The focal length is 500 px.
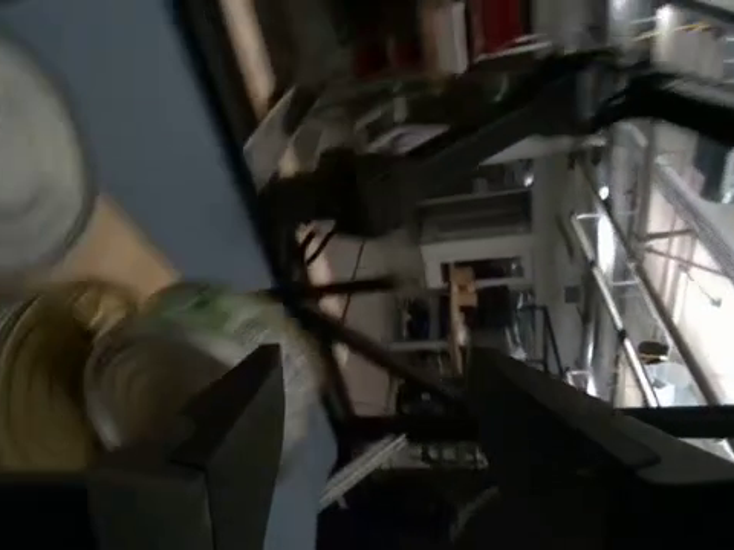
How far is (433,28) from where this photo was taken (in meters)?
2.210

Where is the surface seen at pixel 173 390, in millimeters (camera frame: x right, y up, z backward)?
(-63, -38, -157)

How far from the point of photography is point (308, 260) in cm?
61.9

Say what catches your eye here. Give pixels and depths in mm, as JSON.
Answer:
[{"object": "silver-lidded tin", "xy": [181, 367], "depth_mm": 154}]

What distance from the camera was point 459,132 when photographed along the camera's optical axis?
0.522 meters

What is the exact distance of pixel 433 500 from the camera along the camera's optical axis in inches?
33.95

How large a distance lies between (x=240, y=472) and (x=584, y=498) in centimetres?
4.7

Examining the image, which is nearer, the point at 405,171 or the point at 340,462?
the point at 405,171

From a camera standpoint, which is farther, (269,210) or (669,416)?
(669,416)

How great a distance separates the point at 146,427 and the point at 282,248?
398 mm

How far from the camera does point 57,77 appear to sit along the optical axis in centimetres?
28.3

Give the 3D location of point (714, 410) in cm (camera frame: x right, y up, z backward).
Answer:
(42.1, -16.5, -62.2)

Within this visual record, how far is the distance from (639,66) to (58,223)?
1.908 feet

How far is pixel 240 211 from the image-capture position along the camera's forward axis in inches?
19.75

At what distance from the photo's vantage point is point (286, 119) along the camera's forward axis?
1.877ft

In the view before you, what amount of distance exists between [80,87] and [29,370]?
215 mm

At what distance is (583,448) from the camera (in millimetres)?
66

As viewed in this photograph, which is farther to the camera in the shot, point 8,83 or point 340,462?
point 340,462
